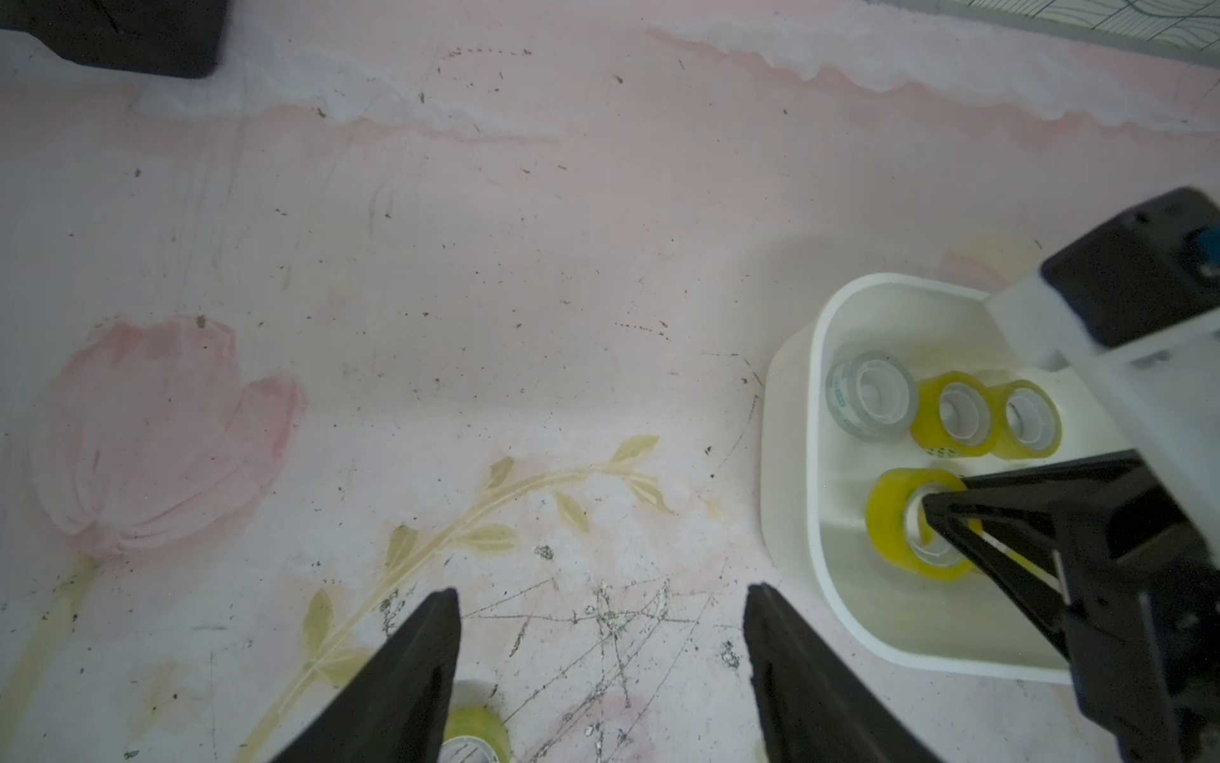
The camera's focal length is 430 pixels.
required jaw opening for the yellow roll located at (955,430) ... 4.9 centimeters.
